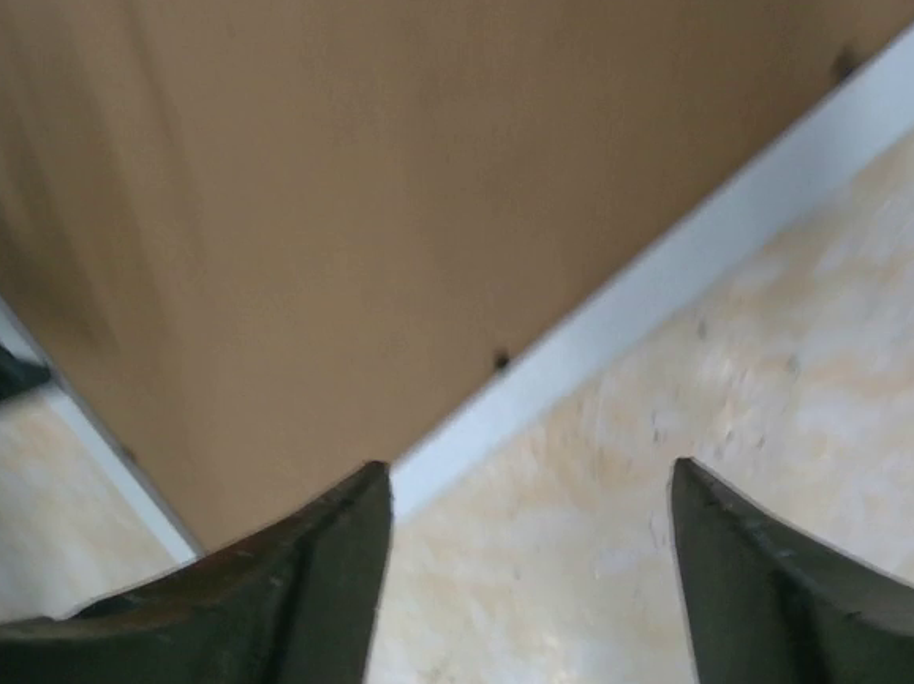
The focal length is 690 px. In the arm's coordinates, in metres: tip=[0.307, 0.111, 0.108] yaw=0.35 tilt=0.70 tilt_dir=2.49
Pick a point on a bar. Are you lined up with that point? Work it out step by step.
Bar: at (701, 231)
Going straight down, the gripper lands at: (656, 359)
Gap right in the image: about 0.013 m
Gap up in the image: about 0.043 m
Image right, in the arm's axes = (cos(yaw), sin(yaw)) = (cos(0.35), sin(0.35)) = (0.939, 0.343)
Image up, in the arm's axes = (-sin(yaw), cos(yaw)) = (-0.343, 0.939)
Move = gap right * image right + gap up * image up = 0.013 * (0.939, 0.343) + 0.043 * (-0.343, 0.939) = (-0.003, 0.045) m
Goal = tip + move = (0.307, 0.111) + (-0.003, 0.045) = (0.304, 0.156) m
Distance to move = sqrt((-0.003)^2 + 0.045^2) = 0.045 m
Lined up (within 0.02 m)? 0.045 >= 0.02, so no
